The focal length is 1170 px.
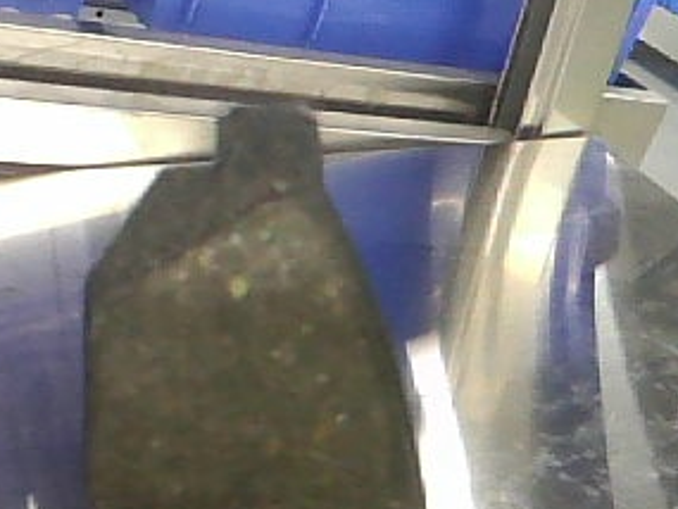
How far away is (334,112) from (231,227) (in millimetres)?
716

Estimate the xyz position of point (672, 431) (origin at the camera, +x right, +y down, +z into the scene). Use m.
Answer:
(0.164, 0.088, 0.589)

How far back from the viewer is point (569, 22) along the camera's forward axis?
0.836m

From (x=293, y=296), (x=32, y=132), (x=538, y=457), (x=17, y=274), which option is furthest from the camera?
(x=32, y=132)

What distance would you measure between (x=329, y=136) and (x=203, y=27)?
0.119m

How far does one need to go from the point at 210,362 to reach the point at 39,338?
0.464 m

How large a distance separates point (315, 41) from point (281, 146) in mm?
757

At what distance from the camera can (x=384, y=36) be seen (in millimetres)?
886

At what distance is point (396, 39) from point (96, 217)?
1.068ft

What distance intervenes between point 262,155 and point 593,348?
21.57 inches

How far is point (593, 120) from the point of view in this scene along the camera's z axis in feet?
2.947

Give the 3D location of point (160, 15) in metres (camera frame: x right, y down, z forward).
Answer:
(-0.121, -0.161, 0.797)

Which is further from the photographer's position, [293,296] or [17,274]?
[17,274]

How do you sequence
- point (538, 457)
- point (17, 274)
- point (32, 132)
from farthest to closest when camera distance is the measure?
point (32, 132)
point (17, 274)
point (538, 457)

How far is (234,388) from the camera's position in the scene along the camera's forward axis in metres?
0.111

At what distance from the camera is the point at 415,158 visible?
2.667 feet

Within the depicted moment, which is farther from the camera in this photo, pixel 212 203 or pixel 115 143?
pixel 115 143

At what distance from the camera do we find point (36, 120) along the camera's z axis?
0.684 m

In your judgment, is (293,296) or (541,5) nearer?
(293,296)

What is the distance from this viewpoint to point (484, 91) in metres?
0.889

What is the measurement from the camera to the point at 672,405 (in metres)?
0.608

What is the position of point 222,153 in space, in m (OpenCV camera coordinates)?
(-0.012, -0.010, 0.118)

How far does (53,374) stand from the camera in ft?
1.747
